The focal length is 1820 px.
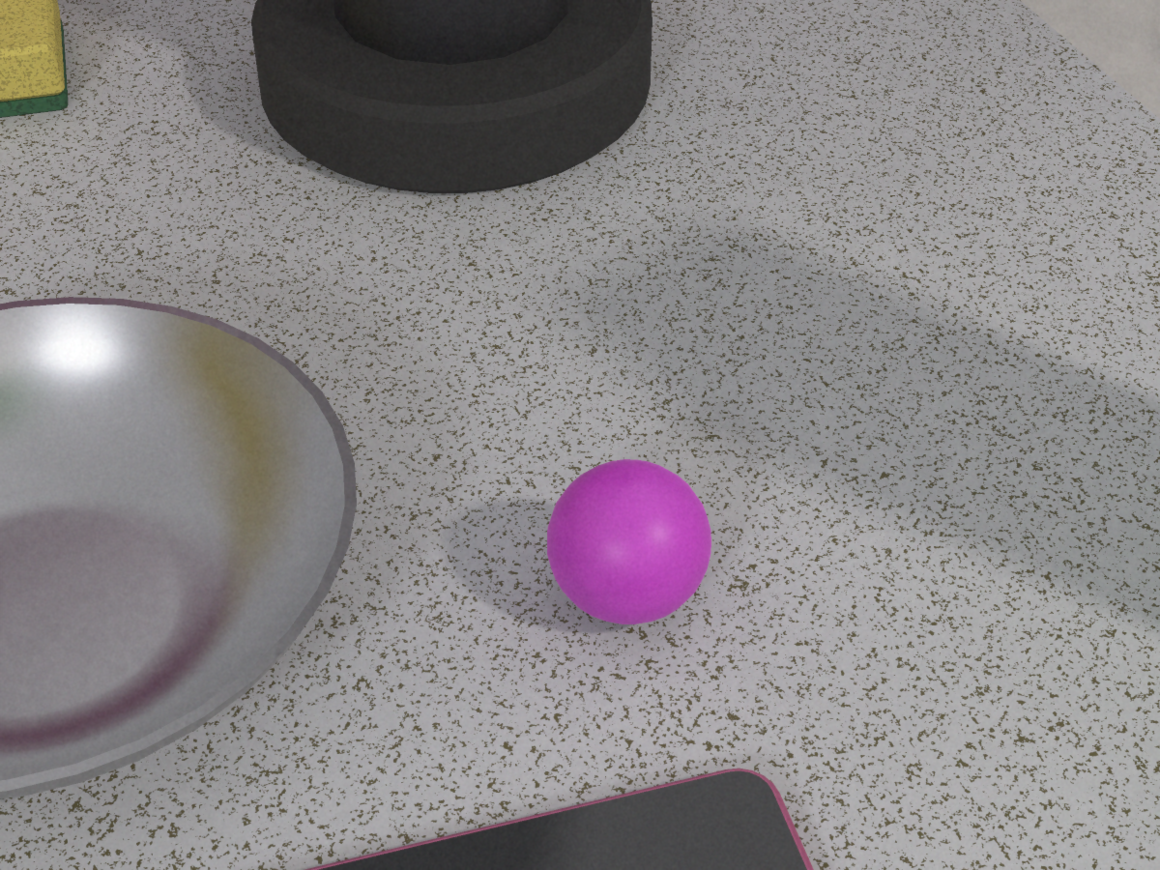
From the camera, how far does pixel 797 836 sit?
42.5cm

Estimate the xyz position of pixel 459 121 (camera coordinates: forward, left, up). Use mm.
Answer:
(598, 39, 103)

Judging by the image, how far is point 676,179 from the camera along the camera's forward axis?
24.72 inches

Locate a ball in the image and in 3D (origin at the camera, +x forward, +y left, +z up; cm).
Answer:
(628, 541), at (45.2, -1.2, -2.6)

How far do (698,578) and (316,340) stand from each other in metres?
0.164

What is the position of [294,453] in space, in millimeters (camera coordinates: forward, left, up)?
(491, 77, -5)

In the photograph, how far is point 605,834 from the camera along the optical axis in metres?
0.423

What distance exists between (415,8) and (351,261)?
8.8 cm

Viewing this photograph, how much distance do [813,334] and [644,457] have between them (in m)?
0.077

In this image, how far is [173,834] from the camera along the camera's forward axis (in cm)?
43.3

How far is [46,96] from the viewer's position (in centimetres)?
65.4

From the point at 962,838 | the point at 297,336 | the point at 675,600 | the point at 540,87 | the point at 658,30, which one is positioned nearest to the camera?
the point at 962,838

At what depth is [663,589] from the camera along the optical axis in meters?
0.457

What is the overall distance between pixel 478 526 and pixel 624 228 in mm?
144

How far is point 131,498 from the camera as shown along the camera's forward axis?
509 millimetres

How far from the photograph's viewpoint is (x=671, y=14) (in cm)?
70.8

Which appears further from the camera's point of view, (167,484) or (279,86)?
(279,86)

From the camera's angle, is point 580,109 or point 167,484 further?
point 580,109
